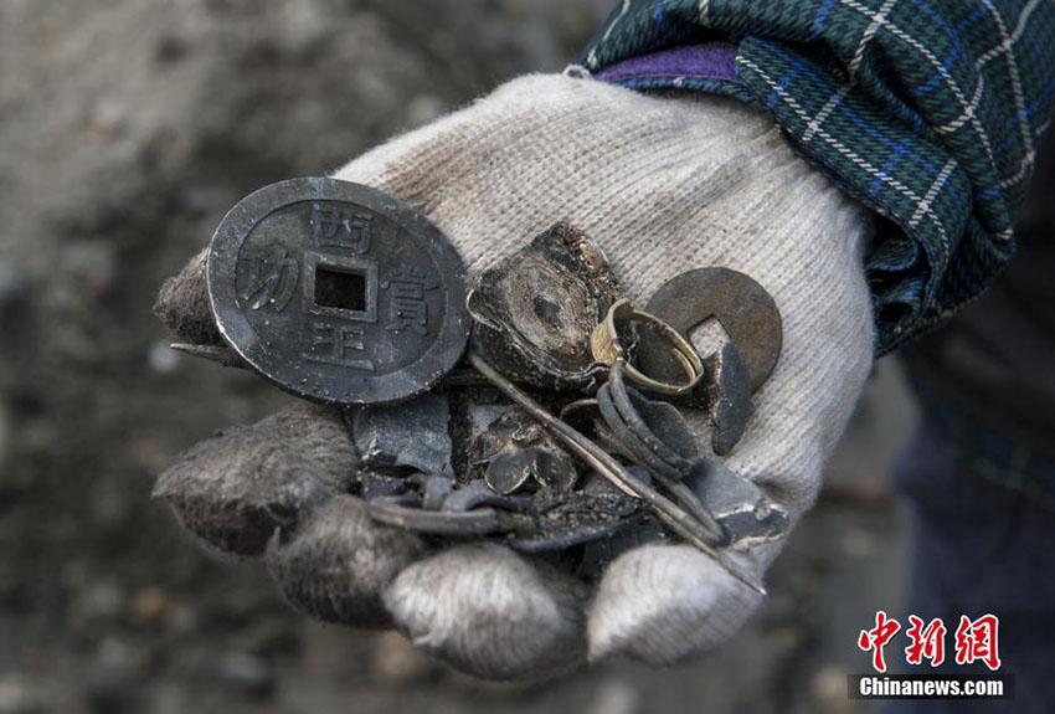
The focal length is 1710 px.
- Looking at the picture, what's the actual width of the metal disc with square hole at x=338, y=292? I need it in centimeters.
- ~5.0 centimeters
- Quick one: is the flattened metal scrap at x=544, y=309 under 2 centimeters wide?
- no
- How wide is the dirt-stained glove at x=648, y=240, for grasping purposes? I need it in centimeters.
- ~11.2 centimeters
